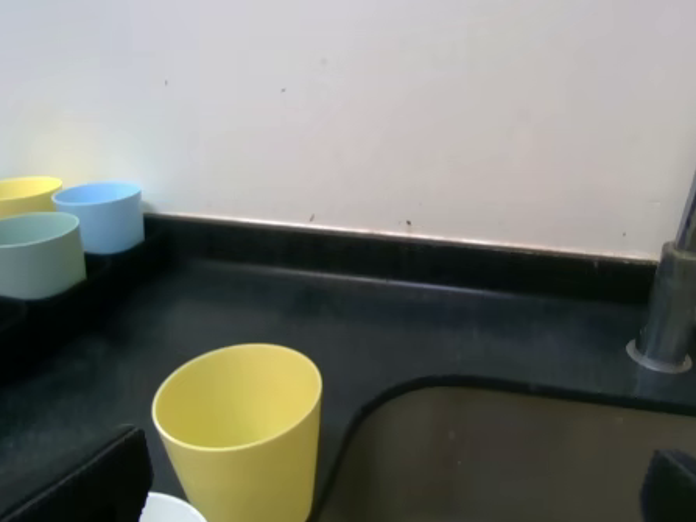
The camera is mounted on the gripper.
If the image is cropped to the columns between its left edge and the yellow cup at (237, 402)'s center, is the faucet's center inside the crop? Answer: No
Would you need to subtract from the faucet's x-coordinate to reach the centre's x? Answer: Yes
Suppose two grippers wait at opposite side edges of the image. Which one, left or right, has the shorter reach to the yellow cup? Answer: Left
